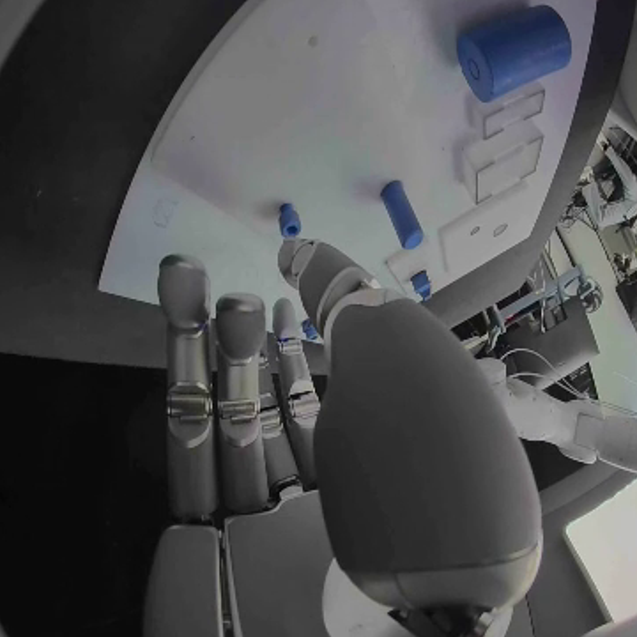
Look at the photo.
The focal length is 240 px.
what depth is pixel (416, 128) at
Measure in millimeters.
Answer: 125
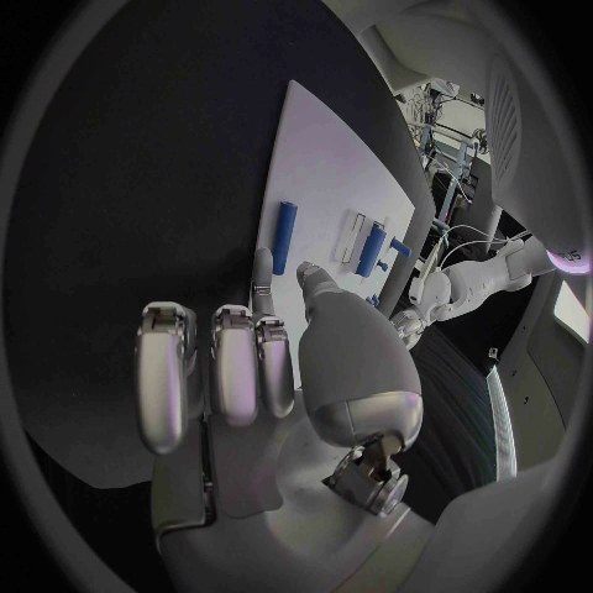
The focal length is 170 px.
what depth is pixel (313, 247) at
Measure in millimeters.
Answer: 175
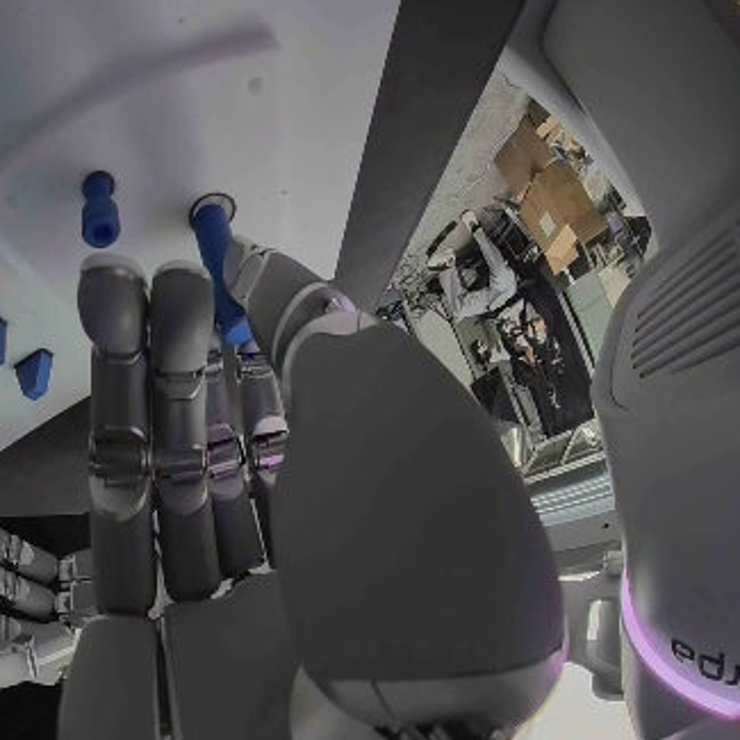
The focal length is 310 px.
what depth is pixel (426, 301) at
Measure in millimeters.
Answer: 3107
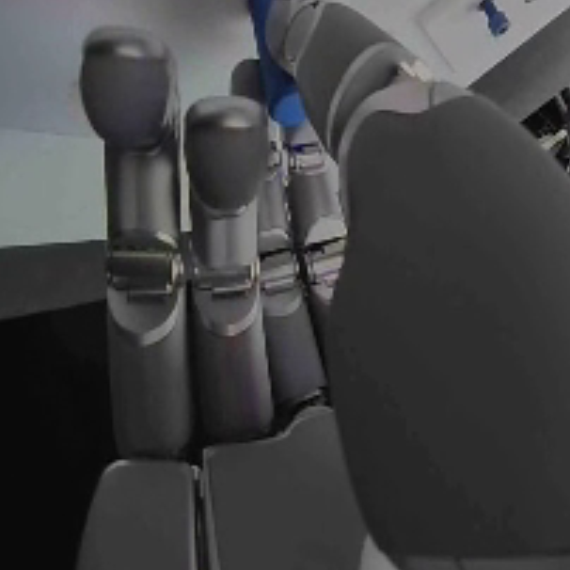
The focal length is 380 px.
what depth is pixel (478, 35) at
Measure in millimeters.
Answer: 216
